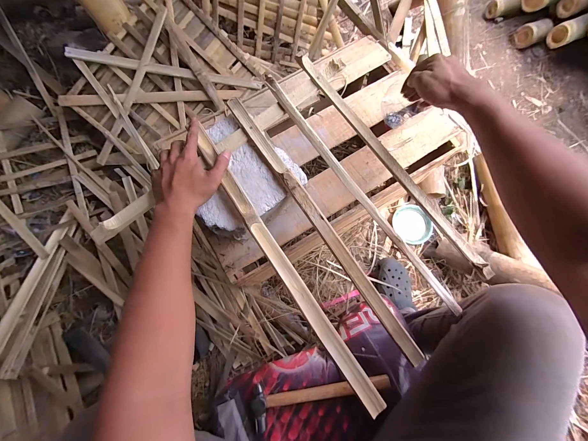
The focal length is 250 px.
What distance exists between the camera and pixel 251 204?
401mm

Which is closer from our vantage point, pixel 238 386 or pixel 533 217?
pixel 533 217

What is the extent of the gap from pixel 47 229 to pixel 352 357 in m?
1.134

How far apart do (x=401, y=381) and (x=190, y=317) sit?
462 millimetres

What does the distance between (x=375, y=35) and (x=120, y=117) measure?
795mm

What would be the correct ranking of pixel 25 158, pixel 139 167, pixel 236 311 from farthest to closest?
pixel 25 158 > pixel 139 167 > pixel 236 311

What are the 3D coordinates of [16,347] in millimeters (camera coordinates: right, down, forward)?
(-733, 336, 655)

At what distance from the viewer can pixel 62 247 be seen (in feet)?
2.584

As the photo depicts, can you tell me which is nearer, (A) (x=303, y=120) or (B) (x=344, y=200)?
(A) (x=303, y=120)

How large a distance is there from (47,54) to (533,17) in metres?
1.941

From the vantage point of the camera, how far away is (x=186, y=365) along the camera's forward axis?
0.258 meters

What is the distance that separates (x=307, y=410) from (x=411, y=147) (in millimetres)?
583

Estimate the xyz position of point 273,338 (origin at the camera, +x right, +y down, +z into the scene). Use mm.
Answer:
(-59, 343, 724)

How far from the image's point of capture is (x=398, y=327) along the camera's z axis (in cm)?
37.6

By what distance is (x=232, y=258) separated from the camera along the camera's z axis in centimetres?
48.6

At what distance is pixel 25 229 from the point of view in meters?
0.793

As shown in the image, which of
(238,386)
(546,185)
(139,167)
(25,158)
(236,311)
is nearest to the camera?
(546,185)

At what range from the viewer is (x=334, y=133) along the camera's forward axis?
0.553 m

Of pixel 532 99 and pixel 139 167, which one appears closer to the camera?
pixel 139 167

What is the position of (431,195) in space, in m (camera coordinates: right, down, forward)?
(0.442, -0.081, 0.798)

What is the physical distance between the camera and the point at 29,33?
1.028m

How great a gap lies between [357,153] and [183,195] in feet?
1.206

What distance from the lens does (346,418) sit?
497 millimetres
